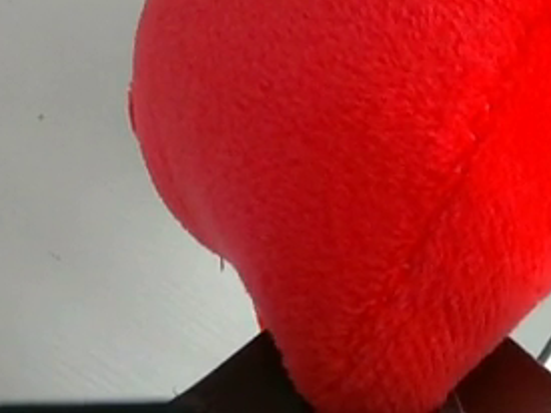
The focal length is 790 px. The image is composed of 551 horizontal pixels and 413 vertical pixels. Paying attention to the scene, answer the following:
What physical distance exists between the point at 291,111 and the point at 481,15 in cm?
2.3

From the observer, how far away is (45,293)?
0.445m

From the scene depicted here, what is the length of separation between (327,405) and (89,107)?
0.376m

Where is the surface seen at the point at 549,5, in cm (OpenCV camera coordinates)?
(2.9, -2.2, 8.0)

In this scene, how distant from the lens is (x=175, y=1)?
0.306ft

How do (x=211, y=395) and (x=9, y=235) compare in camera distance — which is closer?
(x=211, y=395)

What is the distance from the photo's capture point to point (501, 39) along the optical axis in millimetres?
80

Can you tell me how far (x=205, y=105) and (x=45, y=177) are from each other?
36.6 centimetres

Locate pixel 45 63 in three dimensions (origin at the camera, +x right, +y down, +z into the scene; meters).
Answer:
(-0.120, -0.076, 0.429)

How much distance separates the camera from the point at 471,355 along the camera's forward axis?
84 millimetres

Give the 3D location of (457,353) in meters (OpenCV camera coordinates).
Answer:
(0.019, 0.016, 0.082)

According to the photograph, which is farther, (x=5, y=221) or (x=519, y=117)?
(x=5, y=221)

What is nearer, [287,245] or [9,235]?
[287,245]

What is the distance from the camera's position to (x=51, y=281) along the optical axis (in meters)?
0.444

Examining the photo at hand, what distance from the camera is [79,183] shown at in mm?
439

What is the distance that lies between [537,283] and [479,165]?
0.052 feet

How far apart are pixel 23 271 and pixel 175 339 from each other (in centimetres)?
8.9

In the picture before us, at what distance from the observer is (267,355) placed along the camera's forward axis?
0.094 m

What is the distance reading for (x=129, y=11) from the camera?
1.411ft

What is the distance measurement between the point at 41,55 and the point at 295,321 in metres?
0.377

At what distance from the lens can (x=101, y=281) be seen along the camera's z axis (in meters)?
0.447
